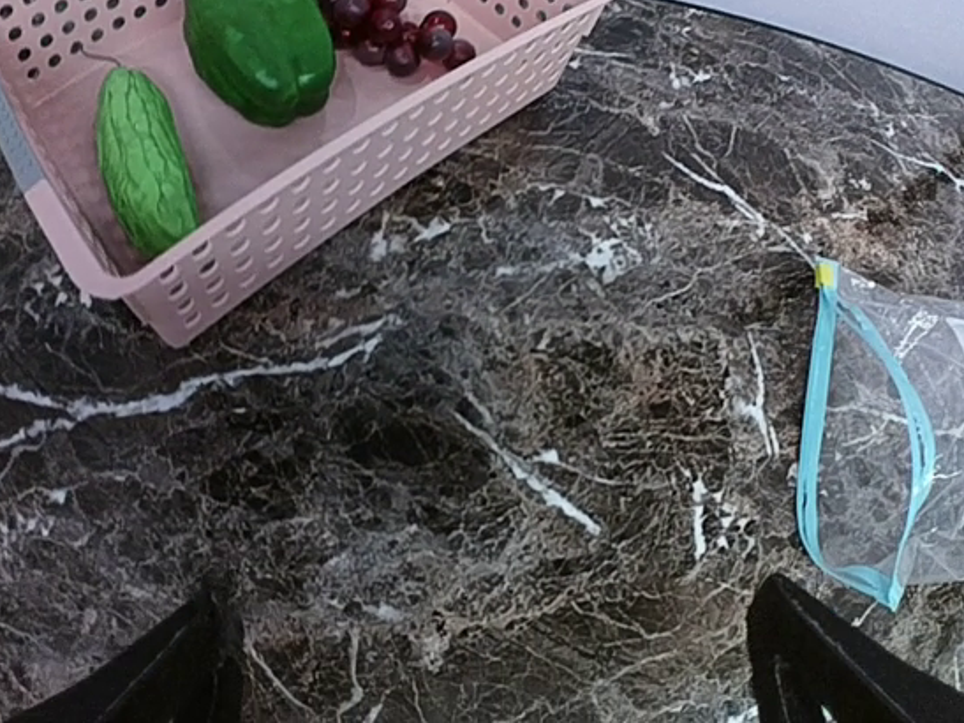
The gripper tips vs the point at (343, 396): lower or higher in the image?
lower
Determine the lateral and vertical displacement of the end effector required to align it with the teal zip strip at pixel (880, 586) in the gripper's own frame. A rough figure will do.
188 millimetres right, then 130 millimetres down
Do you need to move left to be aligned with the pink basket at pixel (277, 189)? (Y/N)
Y
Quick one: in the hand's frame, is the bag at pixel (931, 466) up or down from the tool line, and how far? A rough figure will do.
72 millimetres down
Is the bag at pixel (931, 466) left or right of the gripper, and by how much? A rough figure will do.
204 millimetres right
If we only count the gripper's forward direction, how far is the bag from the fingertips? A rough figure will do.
approximately 109 millimetres
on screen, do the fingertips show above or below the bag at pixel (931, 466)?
below
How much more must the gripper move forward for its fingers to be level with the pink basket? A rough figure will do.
approximately 135 millimetres
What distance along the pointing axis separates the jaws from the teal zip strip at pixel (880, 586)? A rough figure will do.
approximately 89 millimetres
